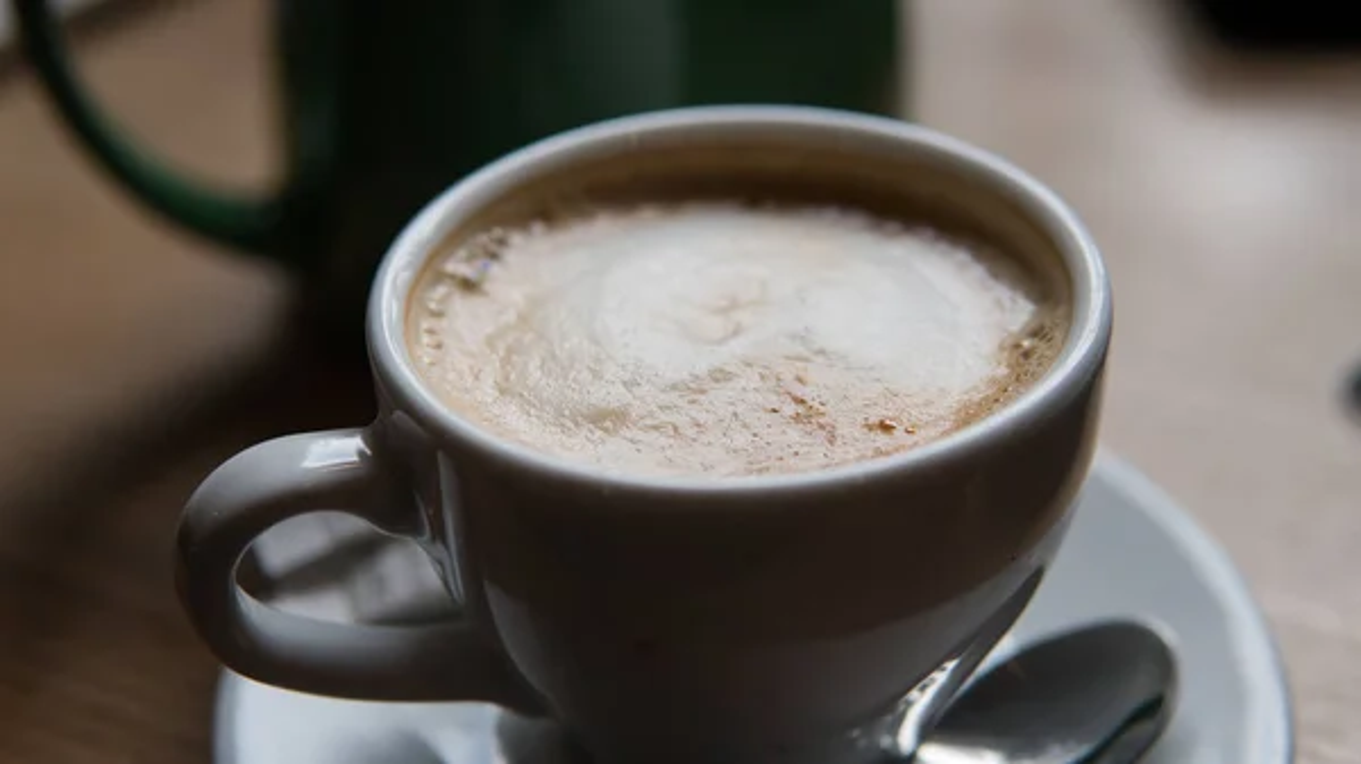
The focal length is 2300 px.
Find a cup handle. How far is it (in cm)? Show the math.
Location: (302, 638)
Edge pixels: (203, 484), (534, 710)
Span in the image = sqrt((534 - 203)**2 + (710 - 484)**2) = 401 px
True span ~ 4.8 cm
Distance from the camera = focal length * true span / span in the image = 2300 * 4.8 / 401 = 27.5 cm
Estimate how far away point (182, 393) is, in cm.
38.1
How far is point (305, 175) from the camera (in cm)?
37.4
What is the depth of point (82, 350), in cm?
39.2
